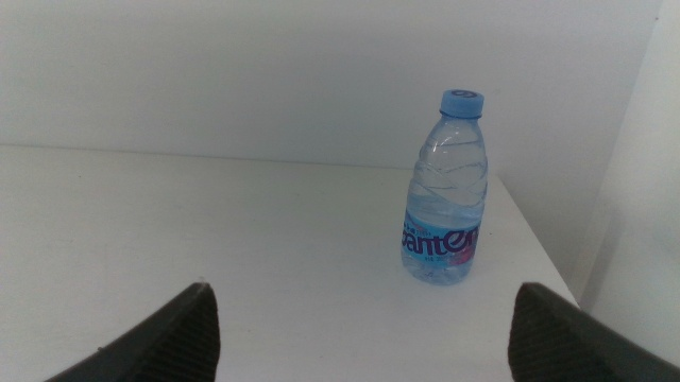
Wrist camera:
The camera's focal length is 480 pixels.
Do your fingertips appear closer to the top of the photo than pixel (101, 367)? Yes
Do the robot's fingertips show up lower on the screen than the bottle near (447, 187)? Yes
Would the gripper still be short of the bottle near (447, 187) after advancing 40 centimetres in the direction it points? No
